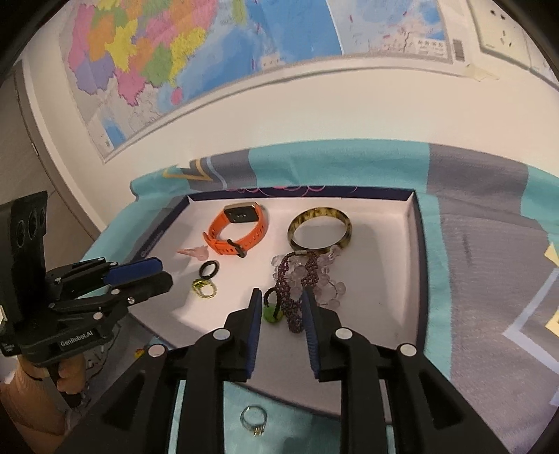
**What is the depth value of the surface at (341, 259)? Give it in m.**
I'd say 0.177 m.

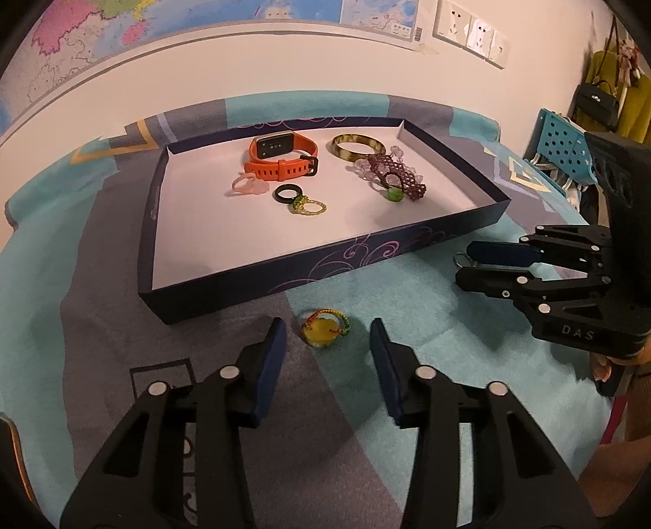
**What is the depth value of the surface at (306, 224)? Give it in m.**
I'd say 0.177 m.

